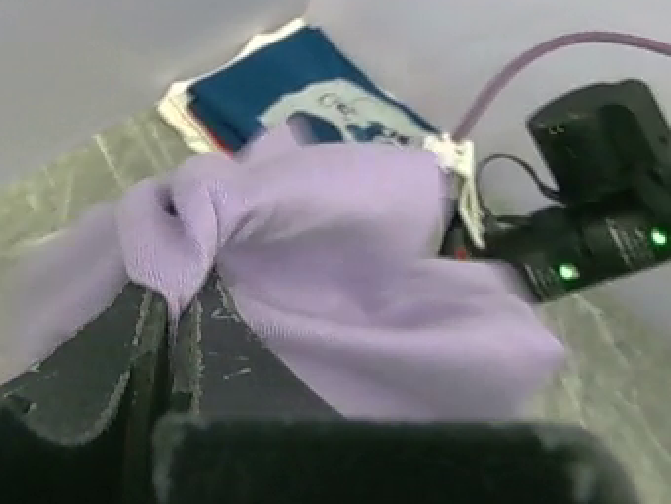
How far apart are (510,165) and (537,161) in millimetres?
31

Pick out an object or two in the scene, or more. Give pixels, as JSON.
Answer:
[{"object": "lavender cloth", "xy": [336, 267]}]

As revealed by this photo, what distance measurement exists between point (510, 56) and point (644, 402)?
0.38m

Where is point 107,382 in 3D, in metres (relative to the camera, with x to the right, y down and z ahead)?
(-0.024, 0.014, 0.082)

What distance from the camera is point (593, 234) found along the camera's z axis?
514 mm

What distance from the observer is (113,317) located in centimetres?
10.3

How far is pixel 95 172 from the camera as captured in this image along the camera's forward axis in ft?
2.42

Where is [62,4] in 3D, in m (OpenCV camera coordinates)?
(-0.217, -0.196, 0.576)

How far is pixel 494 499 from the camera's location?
3.4 cm

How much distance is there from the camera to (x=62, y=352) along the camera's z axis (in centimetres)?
9.0

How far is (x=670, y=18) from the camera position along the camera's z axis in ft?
2.47

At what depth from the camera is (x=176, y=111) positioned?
2.610 feet

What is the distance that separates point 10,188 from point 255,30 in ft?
1.20

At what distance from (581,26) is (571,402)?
1.222 feet

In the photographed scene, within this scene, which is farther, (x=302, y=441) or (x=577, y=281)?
(x=577, y=281)

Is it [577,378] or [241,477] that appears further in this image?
[577,378]

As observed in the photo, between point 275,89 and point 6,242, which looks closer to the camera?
point 6,242

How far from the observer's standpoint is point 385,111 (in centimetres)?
89.1
